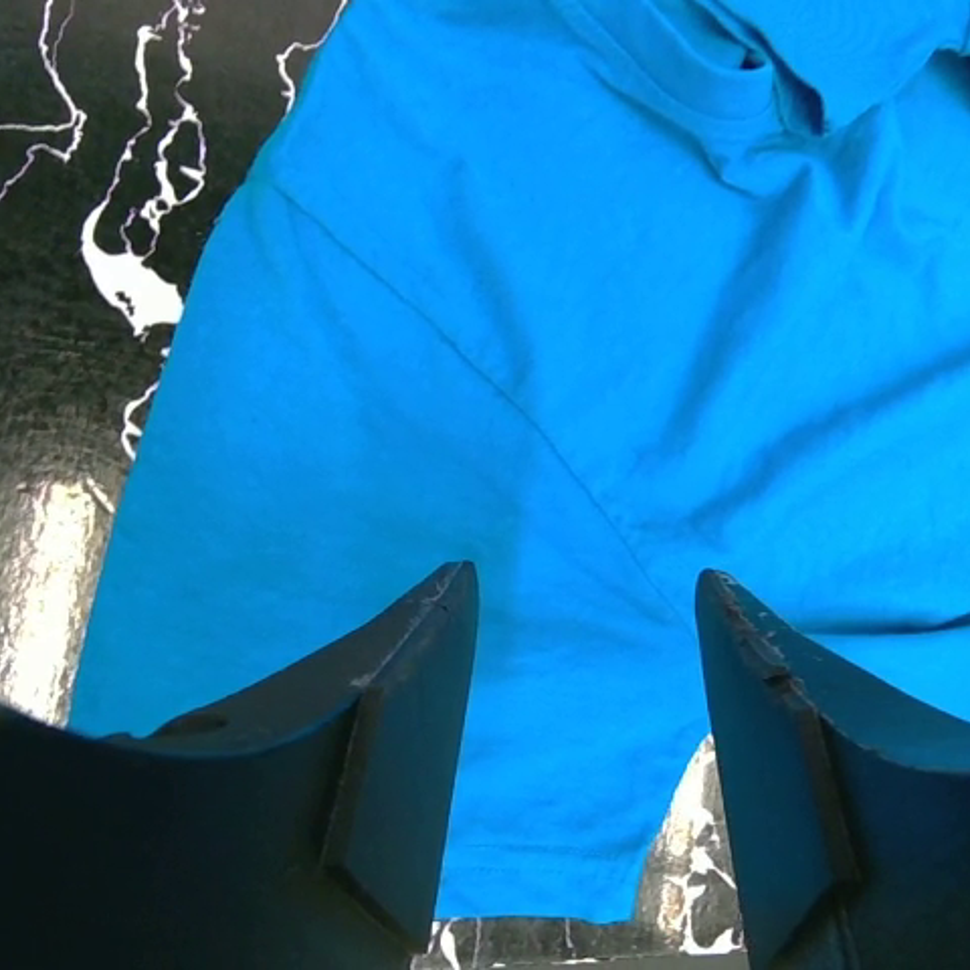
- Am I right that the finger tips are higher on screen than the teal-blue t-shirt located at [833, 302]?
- No.
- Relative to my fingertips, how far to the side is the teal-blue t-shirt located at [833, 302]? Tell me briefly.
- Roughly 3.3 in to the right.
